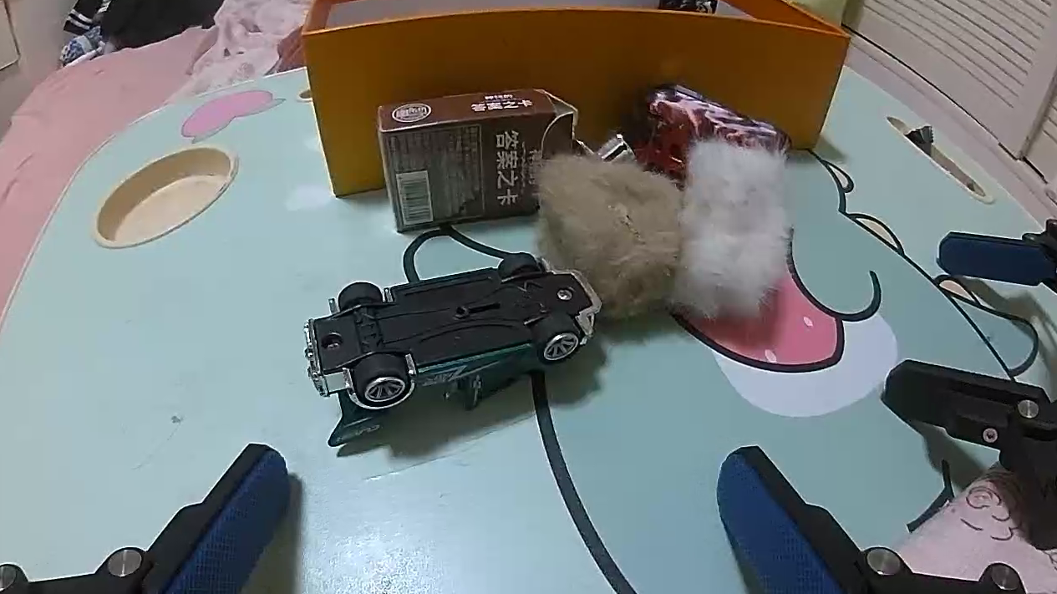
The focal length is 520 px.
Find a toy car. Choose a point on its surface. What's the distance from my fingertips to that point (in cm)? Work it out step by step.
Where the fingertips would meet: at (497, 442), depth: about 13.1 cm
Toy car: at (449, 335), depth: about 11.7 cm
Ahead = object depth - fingertip depth = 11.7 - 13.1 = -1.4 cm
Right of the fingertips: about -1.1 cm
Down from the fingertips: about -2.9 cm
Total distance = sqrt(ahead^2 + right^2 + down^2) = sqrt((-1.4)^2 + (-1.1)^2 + (-2.9)^2) = 3.4 cm
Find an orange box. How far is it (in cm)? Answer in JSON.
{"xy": [571, 59], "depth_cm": 17.6}
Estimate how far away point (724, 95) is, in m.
0.201
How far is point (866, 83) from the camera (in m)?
0.323
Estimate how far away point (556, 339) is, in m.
0.120
